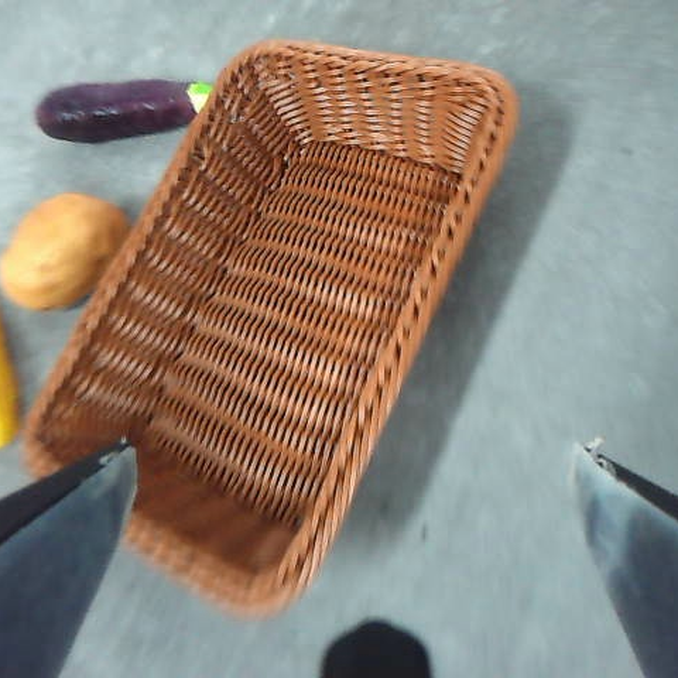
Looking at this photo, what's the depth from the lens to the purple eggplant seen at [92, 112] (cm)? 44.7 cm.
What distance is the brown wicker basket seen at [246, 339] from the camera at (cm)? 37.1 cm.
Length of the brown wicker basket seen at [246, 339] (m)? 0.275 m.
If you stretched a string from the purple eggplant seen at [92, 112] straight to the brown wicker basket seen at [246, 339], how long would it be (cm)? 21.3 cm.
